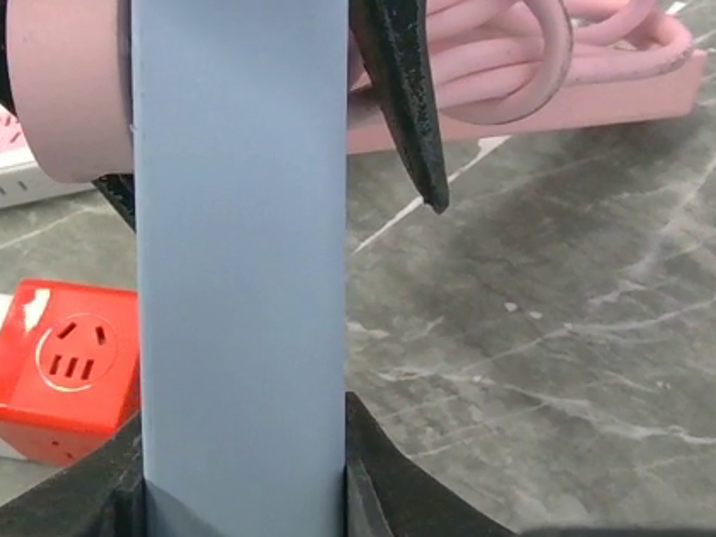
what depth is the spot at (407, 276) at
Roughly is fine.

About 33 cm

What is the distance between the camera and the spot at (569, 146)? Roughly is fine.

About 36 cm

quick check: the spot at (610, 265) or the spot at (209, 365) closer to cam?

The spot at (209, 365)

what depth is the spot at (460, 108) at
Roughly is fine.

About 24 cm

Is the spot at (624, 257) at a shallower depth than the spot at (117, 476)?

No

